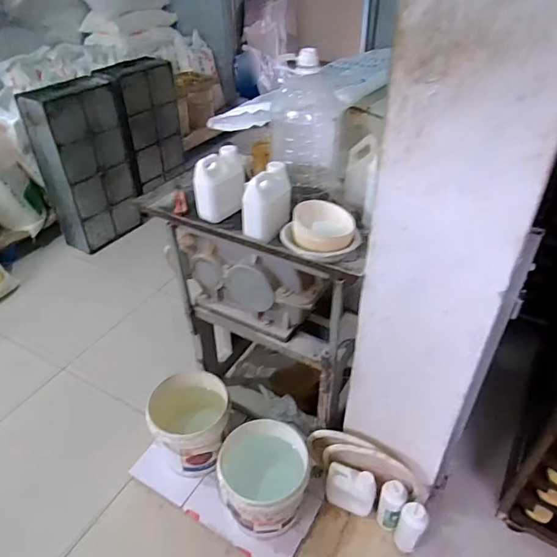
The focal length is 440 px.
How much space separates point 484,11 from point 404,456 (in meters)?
1.096

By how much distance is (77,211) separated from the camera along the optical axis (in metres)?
2.404

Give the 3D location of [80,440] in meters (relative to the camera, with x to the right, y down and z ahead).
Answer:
(-0.772, 0.634, 1.733)

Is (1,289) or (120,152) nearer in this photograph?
(1,289)

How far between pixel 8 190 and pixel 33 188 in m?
0.144

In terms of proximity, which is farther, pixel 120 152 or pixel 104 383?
pixel 120 152

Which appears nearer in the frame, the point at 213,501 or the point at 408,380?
the point at 408,380

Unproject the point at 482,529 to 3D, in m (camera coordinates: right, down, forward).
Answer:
(0.603, 0.744, 1.312)

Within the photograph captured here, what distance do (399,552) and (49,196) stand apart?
94.82 inches

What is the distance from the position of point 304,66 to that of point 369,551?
4.401ft

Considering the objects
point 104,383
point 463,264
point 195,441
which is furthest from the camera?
point 104,383

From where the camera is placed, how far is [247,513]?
1254 mm

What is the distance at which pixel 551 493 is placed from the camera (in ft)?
3.683

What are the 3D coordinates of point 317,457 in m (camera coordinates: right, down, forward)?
(0.131, 0.592, 1.469)

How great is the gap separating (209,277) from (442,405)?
2.383 feet

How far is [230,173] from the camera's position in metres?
1.192

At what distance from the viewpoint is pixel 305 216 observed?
3.535 feet

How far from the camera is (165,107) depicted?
8.762ft

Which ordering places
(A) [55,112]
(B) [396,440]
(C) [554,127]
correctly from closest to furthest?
(C) [554,127] < (B) [396,440] < (A) [55,112]

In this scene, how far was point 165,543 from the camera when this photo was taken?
1.322 meters

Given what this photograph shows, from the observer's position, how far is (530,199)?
716 mm

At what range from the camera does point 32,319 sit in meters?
2.188

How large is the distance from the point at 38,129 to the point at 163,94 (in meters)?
0.762
